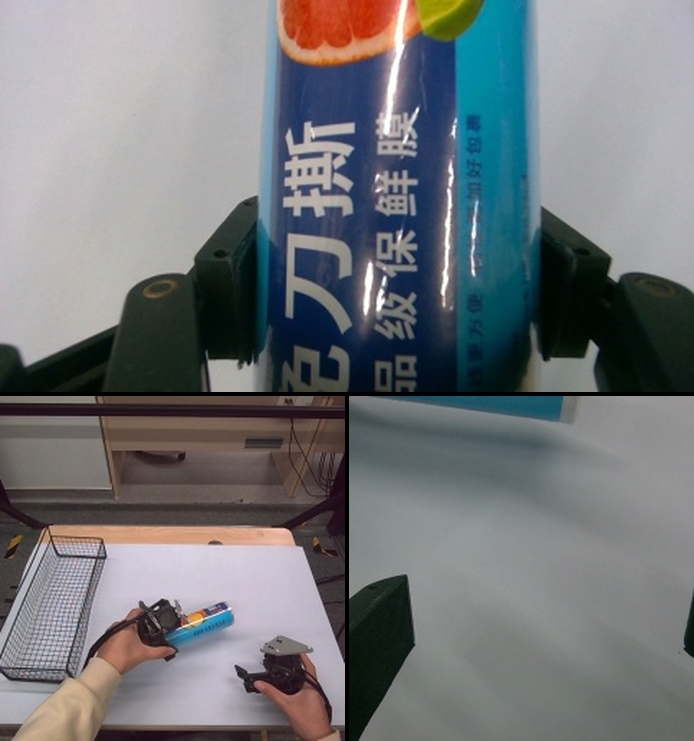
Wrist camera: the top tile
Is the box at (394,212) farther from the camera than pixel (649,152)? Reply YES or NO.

NO

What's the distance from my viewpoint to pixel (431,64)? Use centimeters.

5.9

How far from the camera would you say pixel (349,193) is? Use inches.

2.4

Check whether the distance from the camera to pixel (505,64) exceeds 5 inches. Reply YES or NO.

NO

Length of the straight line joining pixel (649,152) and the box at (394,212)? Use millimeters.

125

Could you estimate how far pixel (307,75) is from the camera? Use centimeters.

6.5

